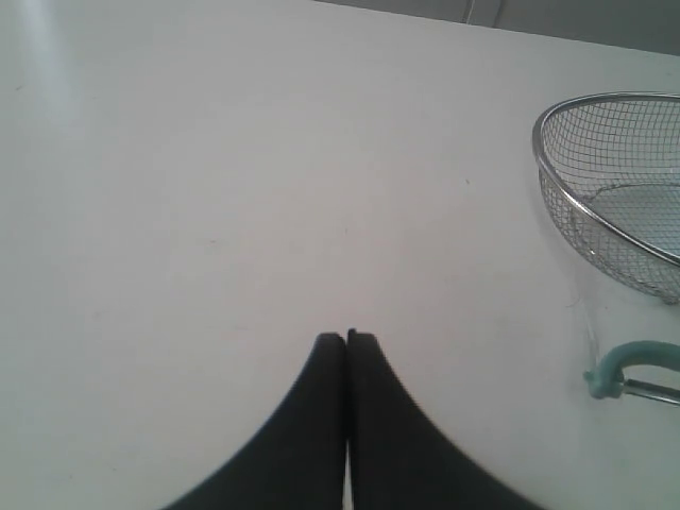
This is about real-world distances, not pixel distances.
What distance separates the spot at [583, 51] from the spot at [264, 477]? Approximately 73.7 centimetres
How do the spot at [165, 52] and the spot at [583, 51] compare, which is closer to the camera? The spot at [165, 52]
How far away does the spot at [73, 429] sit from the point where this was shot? Approximately 22.7 centimetres
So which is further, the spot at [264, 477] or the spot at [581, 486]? The spot at [581, 486]
